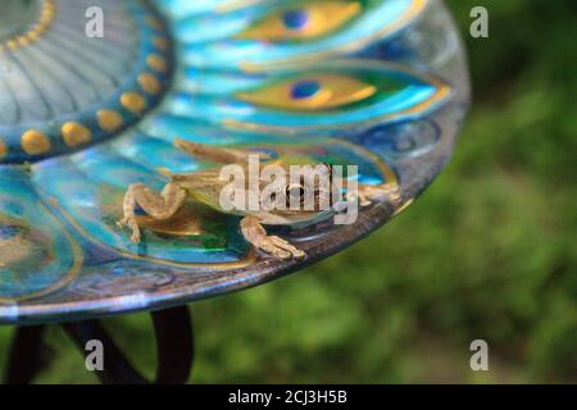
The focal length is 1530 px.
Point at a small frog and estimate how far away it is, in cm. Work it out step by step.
Pixel: (213, 190)
Edge pixels: (126, 192), (395, 205)
Size in the image = √((395 - 126)² + (205 - 192)²) = 269 px
Real size ≈ 7.0 cm
Depth = focal length × real size / size in the image = 1530 × 7.0 / 269 = 39.8 cm
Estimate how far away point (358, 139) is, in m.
0.440
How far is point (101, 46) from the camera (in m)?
0.445
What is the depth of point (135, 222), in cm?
39.2
